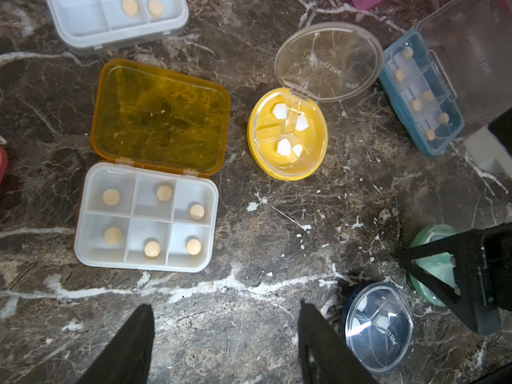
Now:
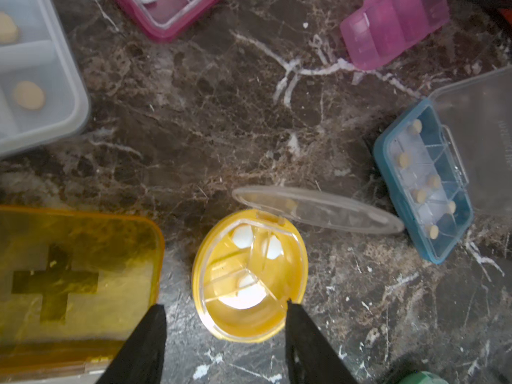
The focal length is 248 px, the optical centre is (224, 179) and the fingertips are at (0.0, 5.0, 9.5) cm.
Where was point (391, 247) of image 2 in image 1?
[396, 147]
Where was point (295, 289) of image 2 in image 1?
[318, 152]
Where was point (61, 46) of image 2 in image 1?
out of view
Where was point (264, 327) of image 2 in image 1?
[298, 171]
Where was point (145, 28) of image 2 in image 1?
out of view
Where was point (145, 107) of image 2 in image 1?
[216, 24]
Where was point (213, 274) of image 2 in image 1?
[260, 136]
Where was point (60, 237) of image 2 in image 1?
[167, 96]
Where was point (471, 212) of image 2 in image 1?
[462, 121]
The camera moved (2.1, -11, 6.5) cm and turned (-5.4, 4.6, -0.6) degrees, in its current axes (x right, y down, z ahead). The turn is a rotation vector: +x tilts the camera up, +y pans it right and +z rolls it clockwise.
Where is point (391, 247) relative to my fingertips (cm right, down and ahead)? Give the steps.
Match in image 1: (396, 147)
Lens distortion: small
Corrected for the turn = (396, 147) rotated by (5.4, -4.6, 0.6) degrees = (371, 127)
Parallax in y = 127 - 247 = -120 px
Pixels from centre = 127 - 179 = -52 px
Depth = (focal length * move down - pixels from centre * move ahead) / parallax = (248 * (-11) - (-52) * 6.5) / (-120) = (-2728 - (-338)) / (-120) = -2390 / (-120) = 19.9 cm
Right of the camera ~ 13.5 cm
Down from the camera ~ 5.1 cm
From the fingertips = (right, down, depth) - fingertips = (13.5, 5.1, 19.9) - (0.0, 5.0, 9.5) = (13.5, 0.1, 10.4) cm
Between the fingers? no
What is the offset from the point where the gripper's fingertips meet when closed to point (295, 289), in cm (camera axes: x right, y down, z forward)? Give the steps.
Match in image 1: (318, 152)
Lens distortion: small
Corrected for the turn = (318, 152) rotated by (5.4, -4.6, 0.6) degrees = (297, 130)
Parallax in y = 130 - 289 = -159 px
Pixels from centre = 130 - 179 = -49 px
Depth = (focal length * move down - pixels from centre * move ahead) / parallax = (248 * (-11) - (-49) * 6.5) / (-159) = (-2728 - (-318.5)) / (-159) = -2409.5 / (-159) = 15.2 cm
Right of the camera ~ 4.4 cm
Down from the camera ~ 6.3 cm
From the fingertips = (right, down, depth) - fingertips = (4.4, 6.3, 15.2) - (0.0, 5.0, 9.5) = (4.4, 1.3, 5.7) cm
Between the fingers? no
